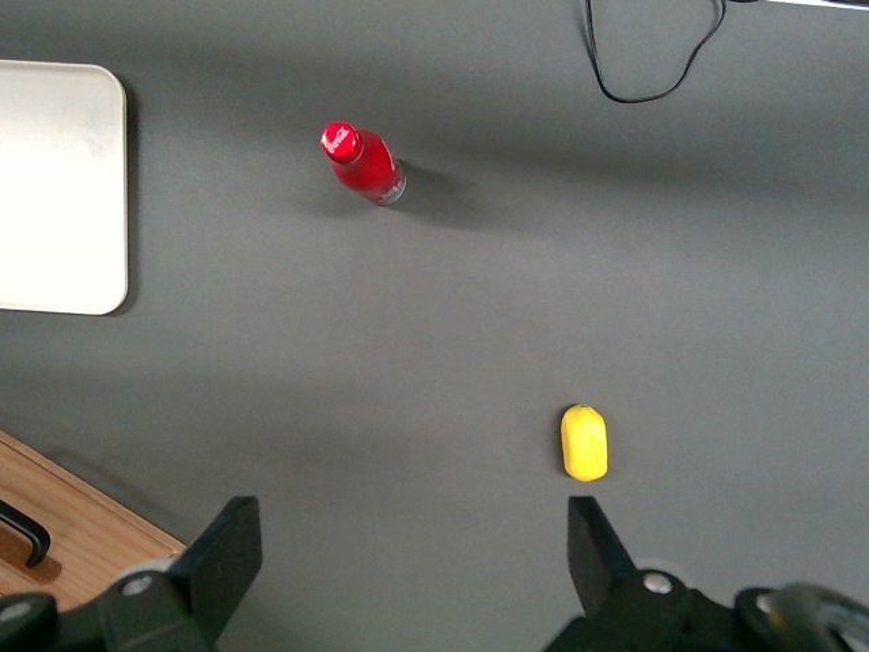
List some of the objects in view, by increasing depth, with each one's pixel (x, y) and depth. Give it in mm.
- red bottle: [361, 160], 404 mm
- yellow block: [583, 429], 553 mm

